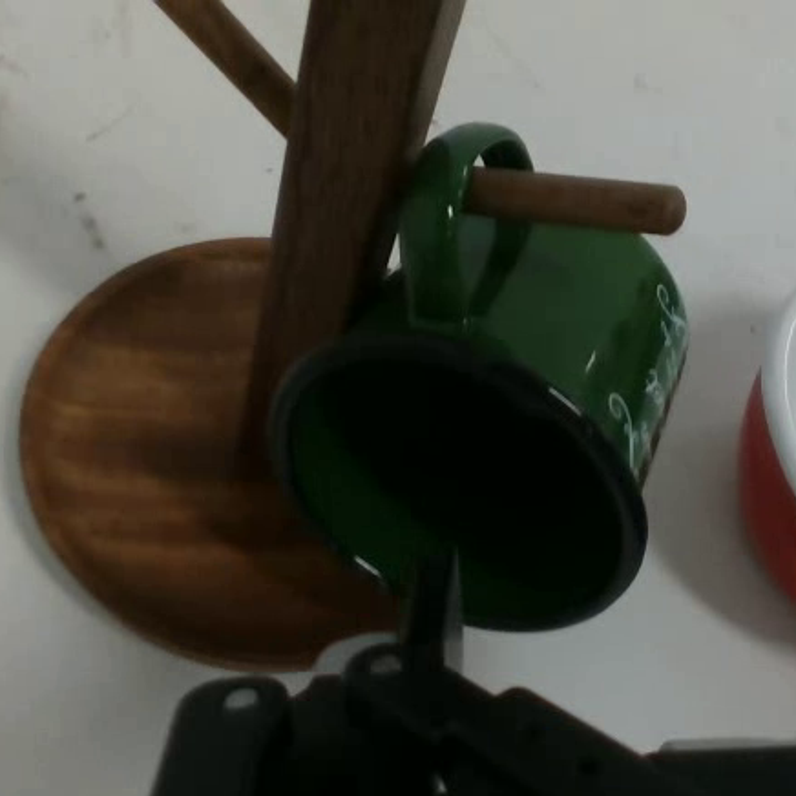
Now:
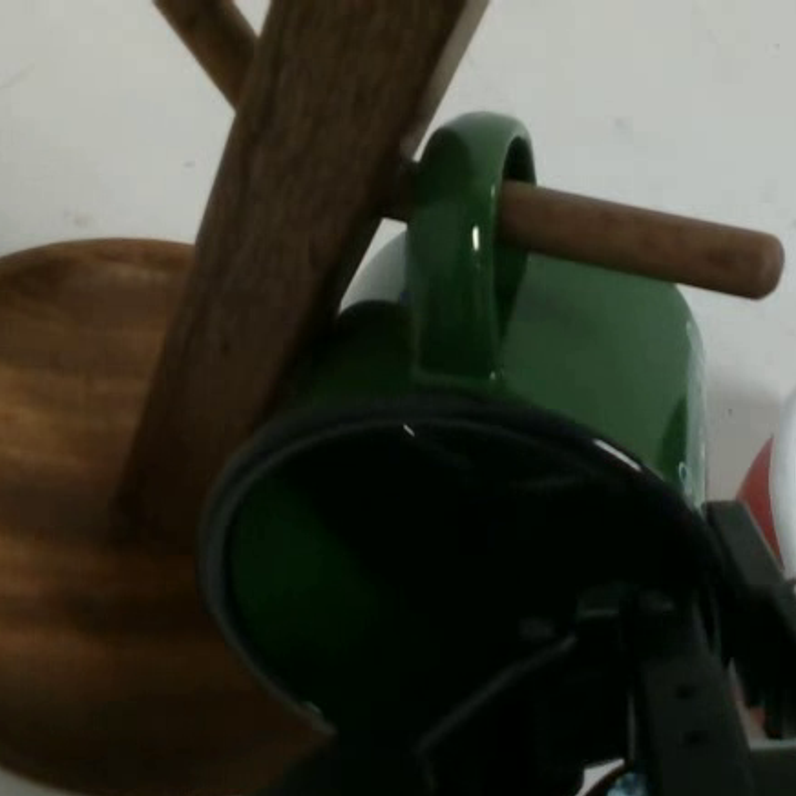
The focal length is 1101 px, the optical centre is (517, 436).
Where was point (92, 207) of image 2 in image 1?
[194, 216]
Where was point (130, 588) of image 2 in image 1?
[257, 511]
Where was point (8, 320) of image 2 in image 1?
[142, 314]
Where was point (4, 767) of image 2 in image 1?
[179, 647]
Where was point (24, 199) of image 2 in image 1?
[142, 216]
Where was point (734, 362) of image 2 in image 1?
[754, 284]
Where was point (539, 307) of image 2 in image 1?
[523, 262]
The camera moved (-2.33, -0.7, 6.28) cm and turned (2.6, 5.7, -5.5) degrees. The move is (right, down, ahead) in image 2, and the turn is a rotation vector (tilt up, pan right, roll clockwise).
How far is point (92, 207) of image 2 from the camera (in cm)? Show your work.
Same point in image 1: (194, 216)
Lens distortion: small
Without the rotation = (194, 216) rotated by (-2.6, -5.7, 5.5) degrees = (96, 225)
Shift in y = 225 − 207 = 18 px
Pixels from centre = 225 − 436 = -211 px
Depth = (focal length × move down − pixels from centre × move ahead) ÷ shift = (1101 × (-0.7) − (-211) × 6.28) ÷ 18 = (-770.7 − (-1325.08)) ÷ 18 = 554.38 ÷ 18 = 30.8 cm
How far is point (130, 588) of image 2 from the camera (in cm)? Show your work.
Same point in image 1: (257, 511)
Lens distortion: small
Without the rotation = (257, 511) rotated by (-2.6, -5.7, 5.5) degrees = (128, 533)
Shift in y = 533 − 588 = -55 px
Pixels from centre = 533 − 436 = 97 px
Depth = (focal length × move down − pixels from centre × move ahead) ÷ shift = (1101 × (-0.7) − 97 × 6.28) ÷ (-55) = (-770.7 − 609.16) ÷ (-55) = -1379.86 ÷ (-55) = 25.1 cm
